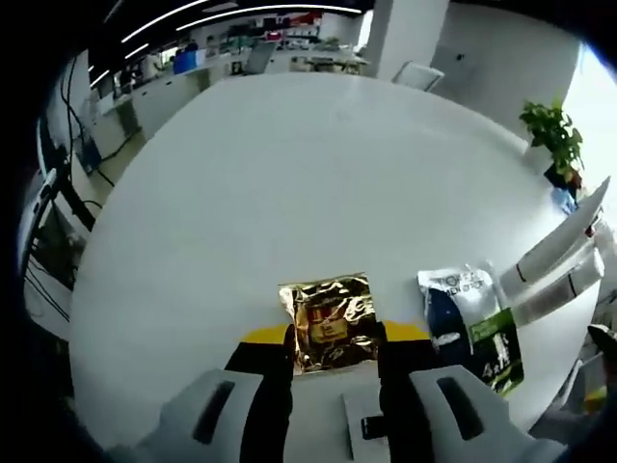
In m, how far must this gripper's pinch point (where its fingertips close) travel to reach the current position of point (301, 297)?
0.02

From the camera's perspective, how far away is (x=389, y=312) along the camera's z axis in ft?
0.49

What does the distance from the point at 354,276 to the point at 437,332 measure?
0.288 feet

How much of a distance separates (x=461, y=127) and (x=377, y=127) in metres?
0.38

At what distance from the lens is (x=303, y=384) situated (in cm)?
11.3

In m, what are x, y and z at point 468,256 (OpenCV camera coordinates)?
(0.156, 0.022, 0.189)

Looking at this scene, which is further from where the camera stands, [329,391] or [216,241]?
[216,241]

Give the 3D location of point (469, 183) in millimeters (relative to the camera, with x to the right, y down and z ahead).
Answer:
(240, -90, 277)

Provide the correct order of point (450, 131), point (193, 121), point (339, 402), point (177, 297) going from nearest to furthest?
point (339, 402) → point (177, 297) → point (193, 121) → point (450, 131)

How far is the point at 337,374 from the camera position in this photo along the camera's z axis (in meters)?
0.12

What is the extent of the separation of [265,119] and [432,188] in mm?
312

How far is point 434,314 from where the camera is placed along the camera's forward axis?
0.15m

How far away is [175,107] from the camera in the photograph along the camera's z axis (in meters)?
1.41

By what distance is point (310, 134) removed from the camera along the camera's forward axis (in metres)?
0.29

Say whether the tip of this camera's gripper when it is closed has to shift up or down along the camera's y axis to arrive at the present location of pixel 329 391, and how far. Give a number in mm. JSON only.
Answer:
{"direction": "down", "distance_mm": 56}

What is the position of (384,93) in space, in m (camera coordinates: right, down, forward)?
(0.188, -0.482, 0.543)

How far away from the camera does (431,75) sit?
0.80 metres

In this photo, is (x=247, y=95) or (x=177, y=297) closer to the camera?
(x=177, y=297)

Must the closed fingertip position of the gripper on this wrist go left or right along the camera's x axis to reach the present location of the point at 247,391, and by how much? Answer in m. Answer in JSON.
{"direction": "left", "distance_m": 0.025}

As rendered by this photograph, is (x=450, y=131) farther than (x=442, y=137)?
Yes

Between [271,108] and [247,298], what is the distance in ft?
1.28

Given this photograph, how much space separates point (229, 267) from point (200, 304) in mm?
42

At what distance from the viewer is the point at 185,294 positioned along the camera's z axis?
137 mm

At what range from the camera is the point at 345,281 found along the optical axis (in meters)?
0.14

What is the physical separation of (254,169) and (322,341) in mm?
209

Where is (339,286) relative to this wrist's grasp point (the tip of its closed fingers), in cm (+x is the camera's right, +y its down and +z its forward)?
(1.1, -1.6, 1.5)

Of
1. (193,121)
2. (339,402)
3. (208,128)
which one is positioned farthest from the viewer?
(193,121)
